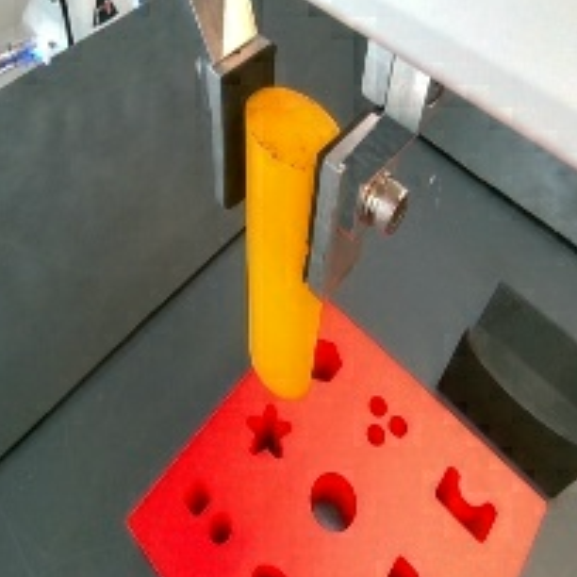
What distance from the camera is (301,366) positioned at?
0.191 m

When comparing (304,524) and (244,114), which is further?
(304,524)

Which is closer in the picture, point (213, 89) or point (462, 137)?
point (213, 89)

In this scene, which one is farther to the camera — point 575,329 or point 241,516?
point 575,329

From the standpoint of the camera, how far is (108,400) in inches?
16.51

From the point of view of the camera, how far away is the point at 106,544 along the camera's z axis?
0.357 m

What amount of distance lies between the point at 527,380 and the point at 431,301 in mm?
109

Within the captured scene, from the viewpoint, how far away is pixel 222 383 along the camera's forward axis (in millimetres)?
435

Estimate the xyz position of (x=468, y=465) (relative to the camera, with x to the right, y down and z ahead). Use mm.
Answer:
(143, 106, 358)

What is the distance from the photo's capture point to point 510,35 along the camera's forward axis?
0.066 metres

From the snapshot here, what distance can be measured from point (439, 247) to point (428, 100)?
44.9 centimetres

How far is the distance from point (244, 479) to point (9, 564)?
20.8 centimetres

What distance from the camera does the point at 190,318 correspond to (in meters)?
0.469

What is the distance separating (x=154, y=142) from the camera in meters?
0.455

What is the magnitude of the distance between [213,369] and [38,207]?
20.0 cm

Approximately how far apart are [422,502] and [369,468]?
4.4cm

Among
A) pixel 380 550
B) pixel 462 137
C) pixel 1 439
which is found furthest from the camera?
pixel 462 137

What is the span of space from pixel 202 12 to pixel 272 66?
29mm

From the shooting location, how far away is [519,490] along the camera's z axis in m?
0.351

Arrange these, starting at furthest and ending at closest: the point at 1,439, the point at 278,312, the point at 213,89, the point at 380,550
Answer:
the point at 1,439, the point at 380,550, the point at 278,312, the point at 213,89

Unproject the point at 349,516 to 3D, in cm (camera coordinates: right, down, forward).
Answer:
(4.9, 13.9, 35.7)

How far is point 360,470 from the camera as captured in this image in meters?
0.350

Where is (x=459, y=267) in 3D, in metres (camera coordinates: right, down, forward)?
(0.193, -0.018, 0.519)
